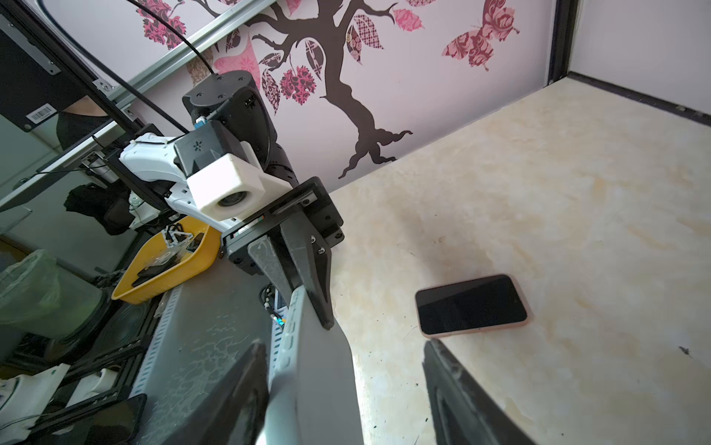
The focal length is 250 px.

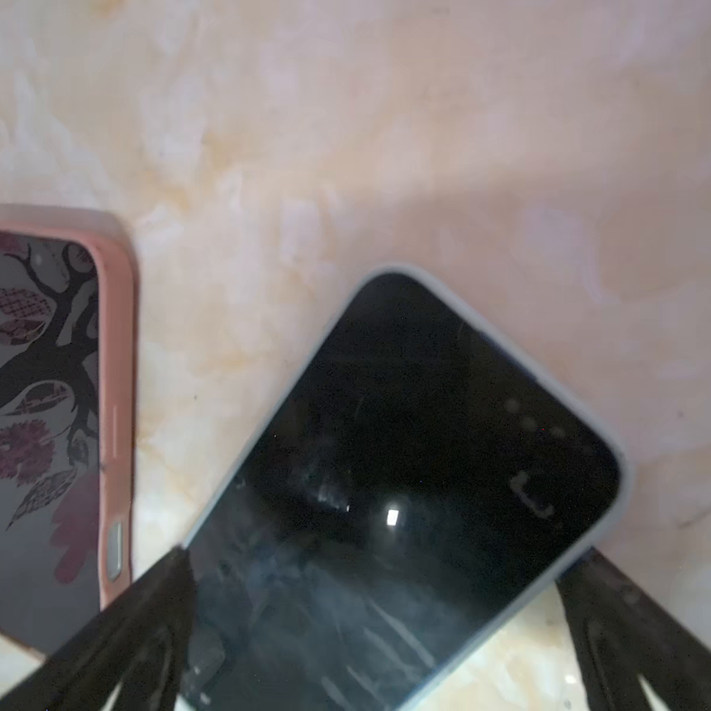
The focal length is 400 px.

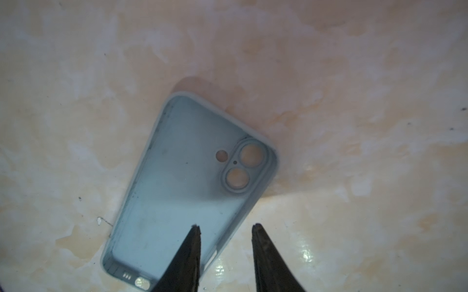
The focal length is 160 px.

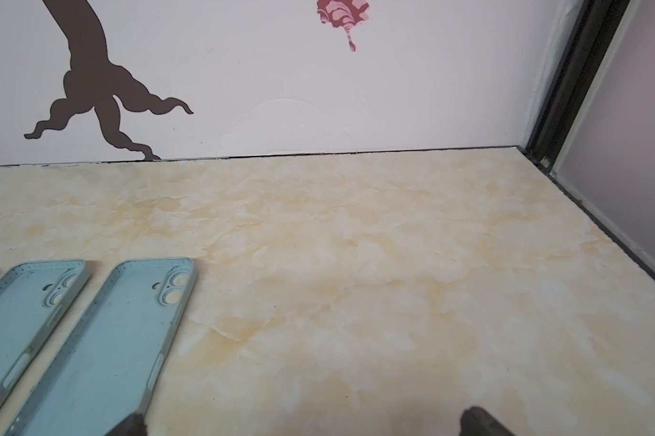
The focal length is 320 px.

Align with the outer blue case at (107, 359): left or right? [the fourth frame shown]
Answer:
left
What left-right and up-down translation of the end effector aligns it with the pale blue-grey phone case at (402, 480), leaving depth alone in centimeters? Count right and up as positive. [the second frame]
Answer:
(+0.8, +1.4)
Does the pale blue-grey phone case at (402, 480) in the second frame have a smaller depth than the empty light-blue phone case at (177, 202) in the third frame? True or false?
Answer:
true
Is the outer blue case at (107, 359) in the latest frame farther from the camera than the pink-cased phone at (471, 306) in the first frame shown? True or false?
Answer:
false
